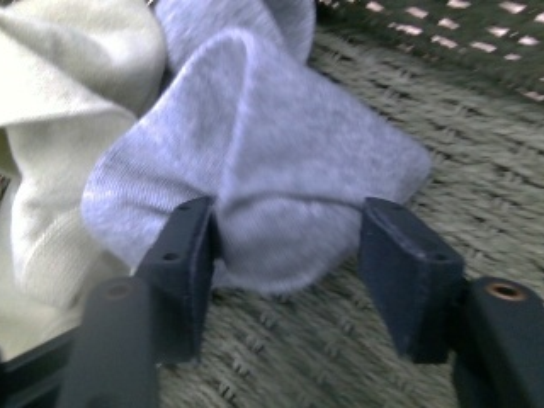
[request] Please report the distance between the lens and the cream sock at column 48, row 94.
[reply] 0.080 meters
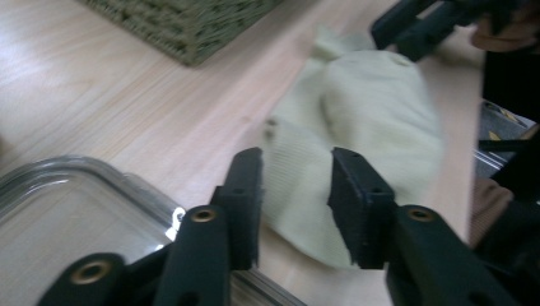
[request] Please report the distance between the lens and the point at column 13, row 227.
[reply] 0.113 meters
